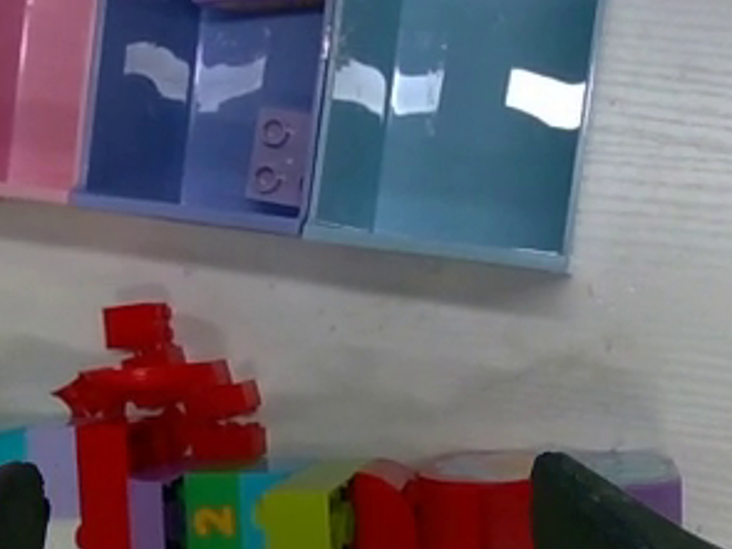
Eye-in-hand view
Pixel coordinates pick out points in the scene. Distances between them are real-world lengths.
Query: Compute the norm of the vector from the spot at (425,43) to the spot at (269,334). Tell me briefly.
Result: Straight line: 11.6 cm.
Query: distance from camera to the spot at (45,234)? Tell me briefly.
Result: It's about 38.1 cm away.
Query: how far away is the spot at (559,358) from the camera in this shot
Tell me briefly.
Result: The spot at (559,358) sits about 33.6 cm away.
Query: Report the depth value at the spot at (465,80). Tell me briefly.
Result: 34.2 cm, roughly.
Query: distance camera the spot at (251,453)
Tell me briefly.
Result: About 34.8 cm from the camera.
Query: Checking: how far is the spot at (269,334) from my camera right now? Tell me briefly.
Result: Depth: 36.0 cm.
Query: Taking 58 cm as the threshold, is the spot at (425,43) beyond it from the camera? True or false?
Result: false
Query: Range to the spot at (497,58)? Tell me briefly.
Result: 34.0 cm from the camera.
